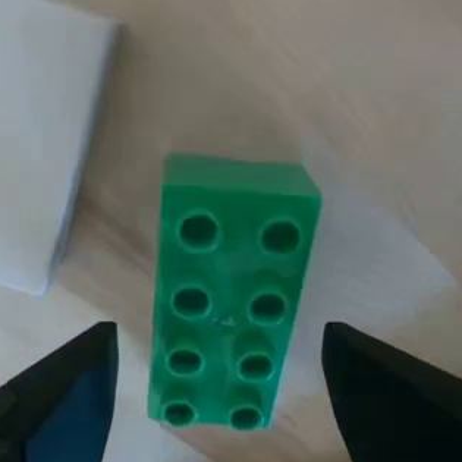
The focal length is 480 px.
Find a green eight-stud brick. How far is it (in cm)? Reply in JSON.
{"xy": [235, 313], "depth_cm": 10.0}
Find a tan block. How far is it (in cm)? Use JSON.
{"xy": [15, 157], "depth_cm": 9.3}
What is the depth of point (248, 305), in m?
0.098
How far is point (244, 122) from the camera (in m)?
0.103
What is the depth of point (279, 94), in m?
0.100
